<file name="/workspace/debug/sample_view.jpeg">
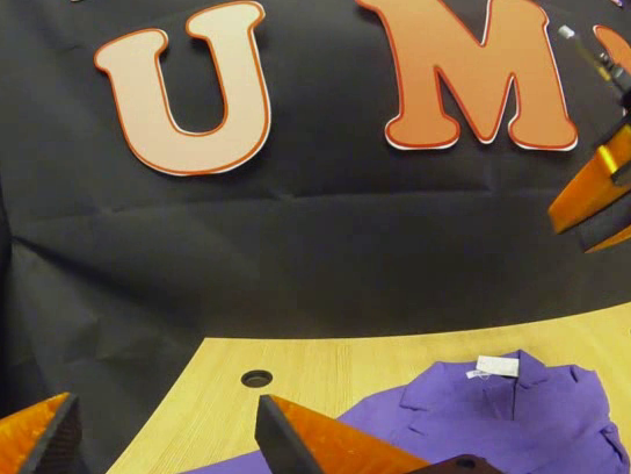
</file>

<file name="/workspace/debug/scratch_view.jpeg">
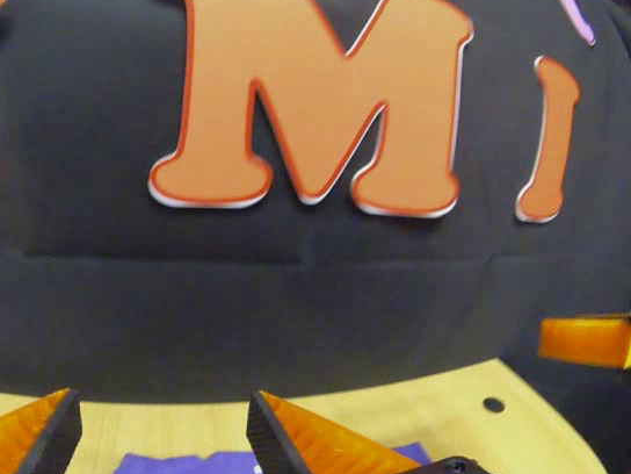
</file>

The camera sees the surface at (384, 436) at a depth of 51 cm.
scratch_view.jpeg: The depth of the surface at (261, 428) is 12 cm.
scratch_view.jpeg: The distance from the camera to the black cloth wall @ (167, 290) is 38 cm.
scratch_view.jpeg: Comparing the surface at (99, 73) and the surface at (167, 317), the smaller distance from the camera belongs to the surface at (99, 73).
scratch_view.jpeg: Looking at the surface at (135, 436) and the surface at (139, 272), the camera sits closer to the surface at (139, 272).
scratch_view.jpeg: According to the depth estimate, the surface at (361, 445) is 10 cm from the camera.
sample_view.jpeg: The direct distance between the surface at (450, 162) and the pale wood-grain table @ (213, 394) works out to 62 cm.
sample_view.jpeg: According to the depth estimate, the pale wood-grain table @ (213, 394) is 59 cm from the camera.
